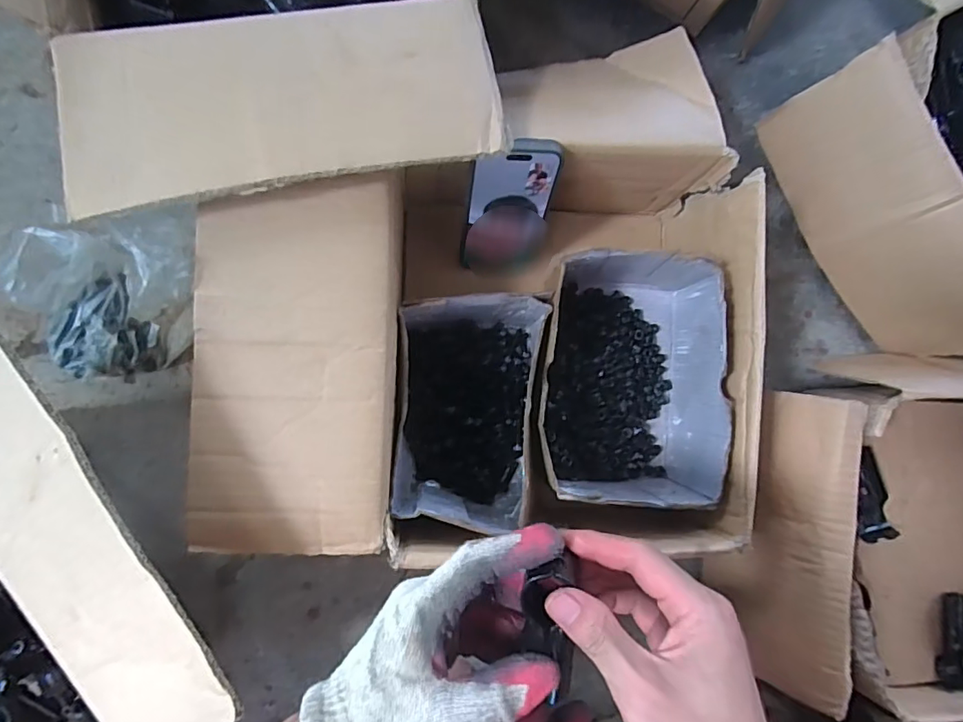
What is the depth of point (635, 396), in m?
0.42
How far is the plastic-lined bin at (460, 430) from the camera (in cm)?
46.0
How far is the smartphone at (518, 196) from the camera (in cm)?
45.3
